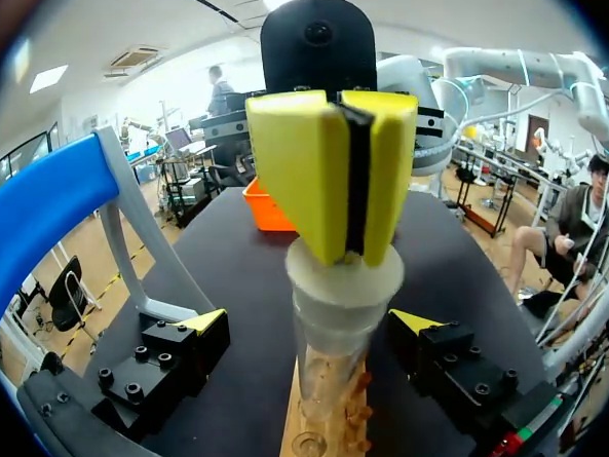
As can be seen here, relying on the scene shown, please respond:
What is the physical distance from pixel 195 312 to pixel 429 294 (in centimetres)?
34.8

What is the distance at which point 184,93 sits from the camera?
13.640ft

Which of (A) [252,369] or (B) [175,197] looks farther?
(B) [175,197]

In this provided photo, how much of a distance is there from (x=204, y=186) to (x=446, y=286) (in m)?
2.66

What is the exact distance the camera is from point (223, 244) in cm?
42.3

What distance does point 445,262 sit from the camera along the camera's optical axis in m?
0.35

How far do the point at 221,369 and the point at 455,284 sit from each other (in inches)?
14.69

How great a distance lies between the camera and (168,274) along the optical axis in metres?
0.20

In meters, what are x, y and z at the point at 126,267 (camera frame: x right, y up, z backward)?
(-0.237, -0.050, -0.216)

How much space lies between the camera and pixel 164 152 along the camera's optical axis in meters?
2.18

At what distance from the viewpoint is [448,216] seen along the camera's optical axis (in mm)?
497

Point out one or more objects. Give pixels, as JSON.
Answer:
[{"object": "white stopper", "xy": [343, 279]}, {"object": "tube", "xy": [327, 372]}]

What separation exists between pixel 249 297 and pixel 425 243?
0.35 metres

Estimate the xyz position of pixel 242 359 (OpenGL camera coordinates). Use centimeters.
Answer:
(-7.4, -15.7, -21.9)

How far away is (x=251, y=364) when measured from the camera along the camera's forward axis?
0.22 m

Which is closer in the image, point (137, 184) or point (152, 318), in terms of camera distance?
point (137, 184)

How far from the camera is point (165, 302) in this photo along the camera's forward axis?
290 mm

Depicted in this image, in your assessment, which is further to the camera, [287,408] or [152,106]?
[152,106]
